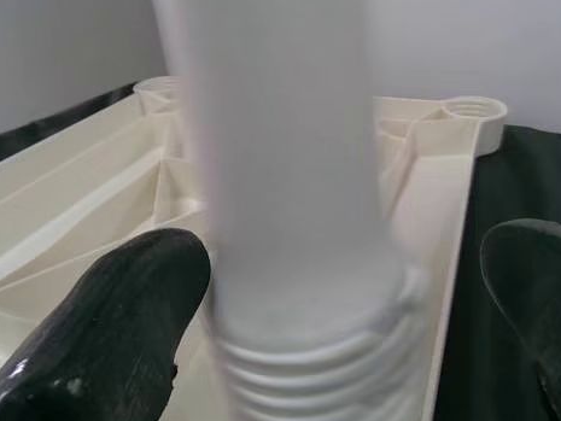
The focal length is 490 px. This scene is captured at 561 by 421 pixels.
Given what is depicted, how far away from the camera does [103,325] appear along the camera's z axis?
66 millimetres

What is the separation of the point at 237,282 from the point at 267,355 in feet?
0.047

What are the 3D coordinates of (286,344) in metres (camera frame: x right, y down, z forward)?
(0.001, 0.024, 0.089)

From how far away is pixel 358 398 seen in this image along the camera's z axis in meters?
0.094

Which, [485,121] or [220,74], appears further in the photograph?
[485,121]

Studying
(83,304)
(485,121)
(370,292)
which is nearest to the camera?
(83,304)

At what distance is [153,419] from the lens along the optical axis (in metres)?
0.073

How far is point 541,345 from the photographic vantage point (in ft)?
0.249

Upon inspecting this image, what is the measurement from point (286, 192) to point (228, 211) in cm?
1.2

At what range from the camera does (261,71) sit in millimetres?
76

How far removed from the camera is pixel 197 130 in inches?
3.30

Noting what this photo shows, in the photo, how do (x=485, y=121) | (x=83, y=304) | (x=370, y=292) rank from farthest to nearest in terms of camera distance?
(x=485, y=121), (x=370, y=292), (x=83, y=304)

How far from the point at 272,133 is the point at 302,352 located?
4.0cm

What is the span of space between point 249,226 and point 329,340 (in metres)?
0.025

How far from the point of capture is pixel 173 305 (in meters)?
0.082

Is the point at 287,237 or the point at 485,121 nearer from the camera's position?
the point at 287,237

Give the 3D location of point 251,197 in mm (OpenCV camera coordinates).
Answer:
(-5, -2, 85)

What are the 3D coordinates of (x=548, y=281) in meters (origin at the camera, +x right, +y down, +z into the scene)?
(0.042, 0.011, 0.075)

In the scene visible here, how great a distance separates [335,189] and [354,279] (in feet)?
0.060

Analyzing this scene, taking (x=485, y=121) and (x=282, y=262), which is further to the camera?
(x=485, y=121)

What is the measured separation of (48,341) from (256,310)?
0.122ft

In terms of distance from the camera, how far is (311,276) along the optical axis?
0.090m

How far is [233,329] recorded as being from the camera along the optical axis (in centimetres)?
9.2
